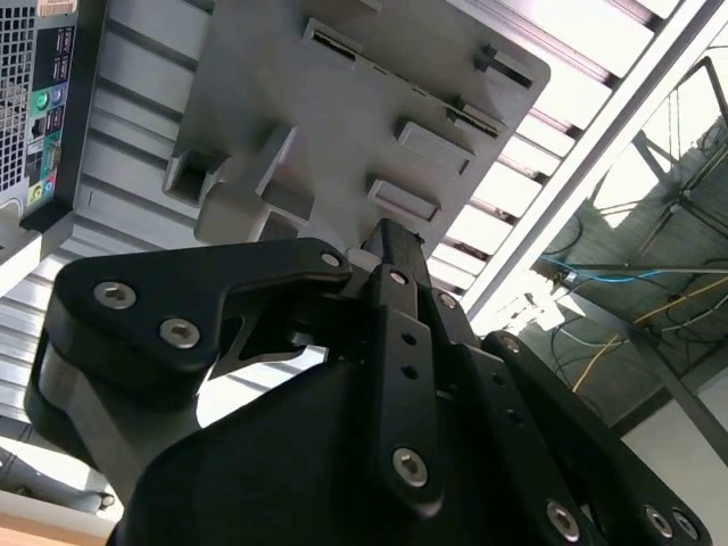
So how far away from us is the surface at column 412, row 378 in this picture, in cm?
8.7

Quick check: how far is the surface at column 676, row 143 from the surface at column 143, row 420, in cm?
141.6

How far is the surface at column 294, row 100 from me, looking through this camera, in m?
0.314

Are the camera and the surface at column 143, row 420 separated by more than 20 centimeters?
no

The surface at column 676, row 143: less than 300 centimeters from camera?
yes

